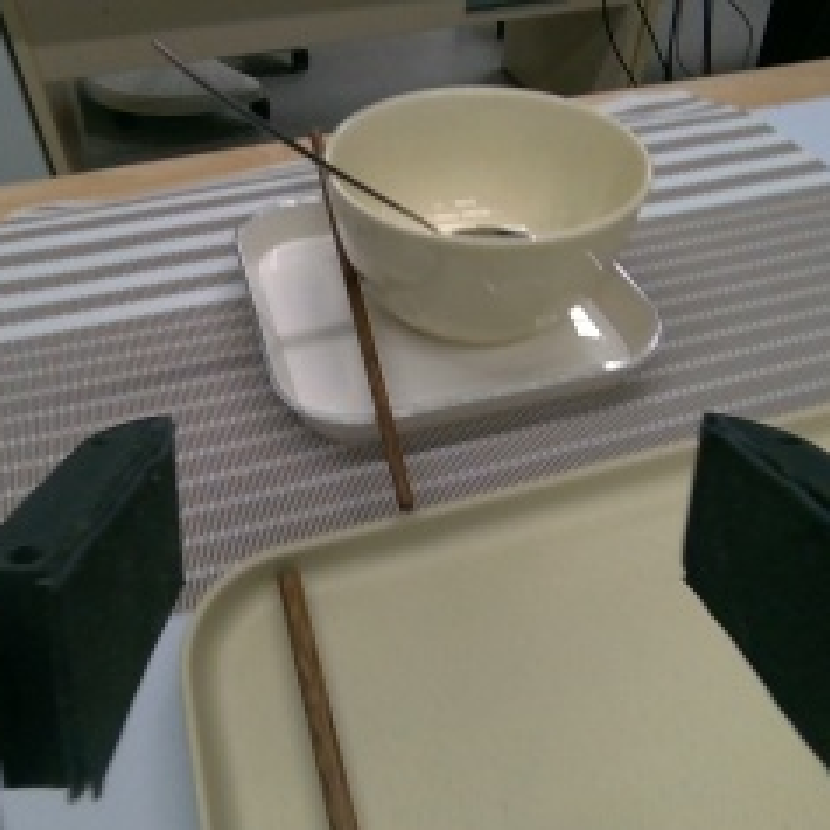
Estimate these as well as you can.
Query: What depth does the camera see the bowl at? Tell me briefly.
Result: 13.0 inches or so.
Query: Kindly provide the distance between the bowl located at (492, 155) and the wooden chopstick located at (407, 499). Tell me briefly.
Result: My estimate is 6.9 inches.
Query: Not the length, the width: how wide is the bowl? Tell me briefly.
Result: Best guess: 4.0 inches.
